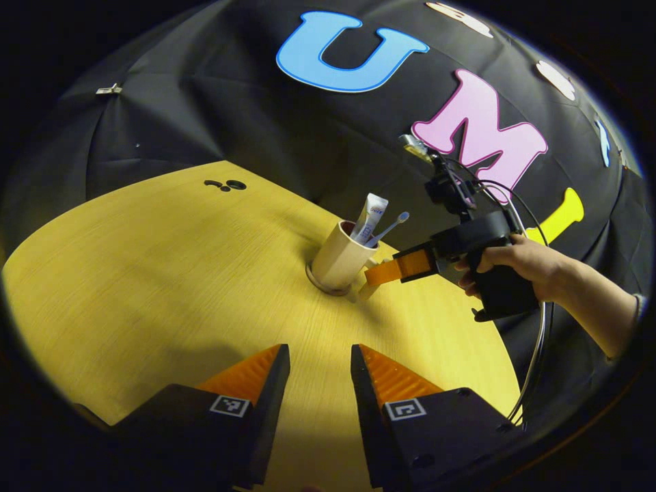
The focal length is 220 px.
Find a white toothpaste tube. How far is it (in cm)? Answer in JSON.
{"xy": [376, 203], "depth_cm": 31.0}
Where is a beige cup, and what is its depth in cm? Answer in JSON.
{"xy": [342, 257], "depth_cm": 32.4}
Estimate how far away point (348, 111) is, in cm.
40.8
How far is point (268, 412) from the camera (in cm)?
6.9
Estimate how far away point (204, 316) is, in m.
0.213
